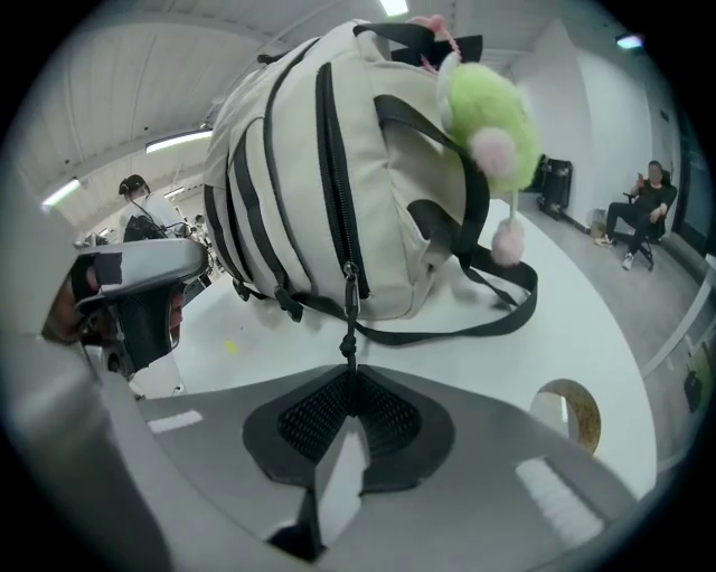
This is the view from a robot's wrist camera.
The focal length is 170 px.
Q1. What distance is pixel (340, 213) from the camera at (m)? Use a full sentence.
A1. The depth of pixel (340, 213) is 0.100 m.

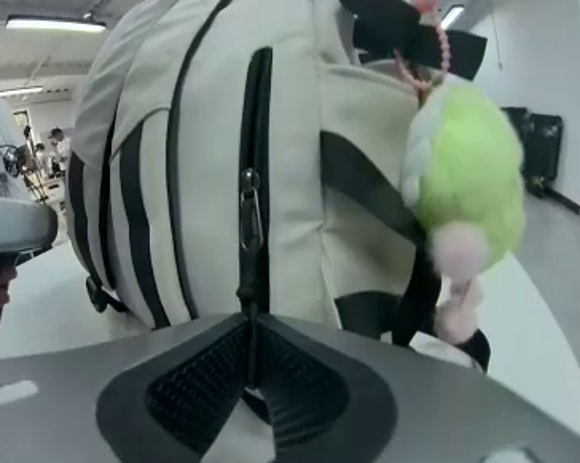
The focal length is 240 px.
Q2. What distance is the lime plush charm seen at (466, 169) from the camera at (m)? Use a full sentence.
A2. The depth of the lime plush charm seen at (466, 169) is 0.080 m.

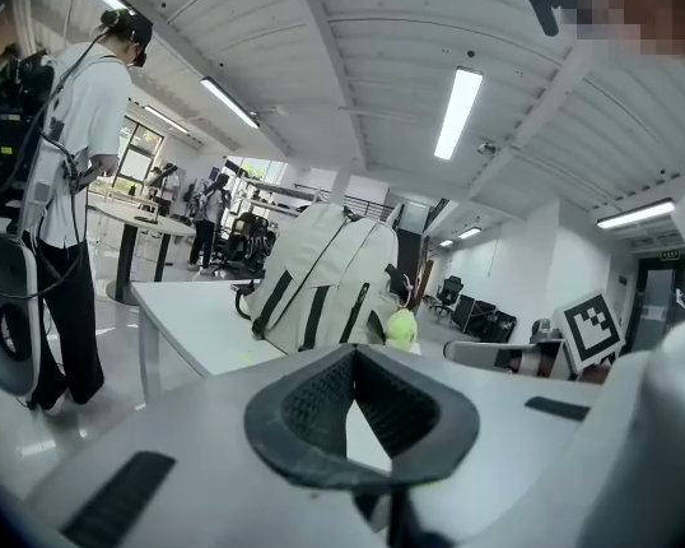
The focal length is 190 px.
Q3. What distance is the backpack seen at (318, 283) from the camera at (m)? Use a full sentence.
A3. The depth of the backpack seen at (318, 283) is 0.414 m.

